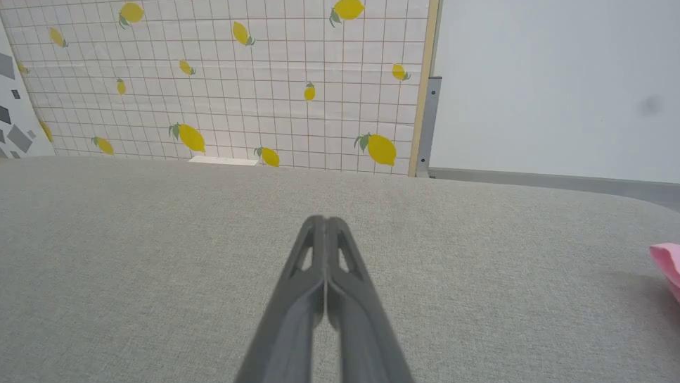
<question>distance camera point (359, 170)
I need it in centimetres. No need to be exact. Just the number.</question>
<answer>102</answer>
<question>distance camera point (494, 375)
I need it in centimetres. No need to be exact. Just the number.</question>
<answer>23</answer>
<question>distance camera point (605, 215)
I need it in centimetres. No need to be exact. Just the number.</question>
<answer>42</answer>
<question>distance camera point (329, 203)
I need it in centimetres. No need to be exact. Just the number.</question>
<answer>41</answer>
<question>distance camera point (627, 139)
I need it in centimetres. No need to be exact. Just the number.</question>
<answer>106</answer>
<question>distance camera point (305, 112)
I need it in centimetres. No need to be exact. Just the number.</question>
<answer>98</answer>
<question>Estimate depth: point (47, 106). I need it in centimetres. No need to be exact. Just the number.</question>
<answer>109</answer>
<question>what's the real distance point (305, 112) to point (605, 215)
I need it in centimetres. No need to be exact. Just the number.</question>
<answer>73</answer>
